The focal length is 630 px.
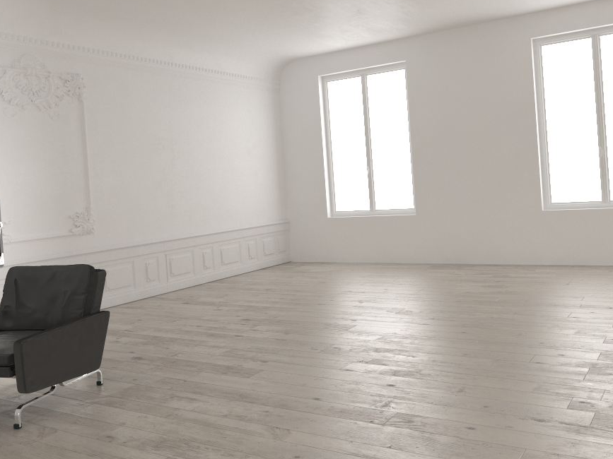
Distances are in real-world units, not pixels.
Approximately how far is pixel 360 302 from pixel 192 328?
2033 millimetres

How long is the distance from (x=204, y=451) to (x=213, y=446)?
71 millimetres

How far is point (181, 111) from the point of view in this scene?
31.6ft

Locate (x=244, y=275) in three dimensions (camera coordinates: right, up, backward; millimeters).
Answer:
(-1046, -773, -10592)

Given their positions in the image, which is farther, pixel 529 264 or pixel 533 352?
pixel 529 264

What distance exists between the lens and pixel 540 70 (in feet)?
30.8

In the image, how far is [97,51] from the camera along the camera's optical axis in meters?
8.26

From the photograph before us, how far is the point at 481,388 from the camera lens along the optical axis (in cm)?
433

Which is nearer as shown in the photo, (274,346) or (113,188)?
(274,346)

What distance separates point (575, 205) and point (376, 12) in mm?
4130

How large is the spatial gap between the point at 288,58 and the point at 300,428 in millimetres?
8680

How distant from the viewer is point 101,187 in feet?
27.4

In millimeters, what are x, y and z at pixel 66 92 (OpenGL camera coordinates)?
(-3049, 1740, -7861)

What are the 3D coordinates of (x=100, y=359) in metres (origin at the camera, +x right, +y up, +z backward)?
(-1.57, -0.98, -4.84)

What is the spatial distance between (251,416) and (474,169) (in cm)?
696

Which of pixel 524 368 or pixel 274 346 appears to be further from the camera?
pixel 274 346

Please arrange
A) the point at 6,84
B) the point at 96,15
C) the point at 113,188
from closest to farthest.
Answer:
the point at 6,84
the point at 96,15
the point at 113,188

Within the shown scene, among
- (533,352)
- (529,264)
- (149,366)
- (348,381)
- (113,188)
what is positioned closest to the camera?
(348,381)

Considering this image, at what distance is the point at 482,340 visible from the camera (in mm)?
5549

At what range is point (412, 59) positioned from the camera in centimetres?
1034

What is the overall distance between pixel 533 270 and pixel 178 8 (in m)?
6.12

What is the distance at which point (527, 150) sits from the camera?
374 inches

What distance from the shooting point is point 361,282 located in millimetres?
9042
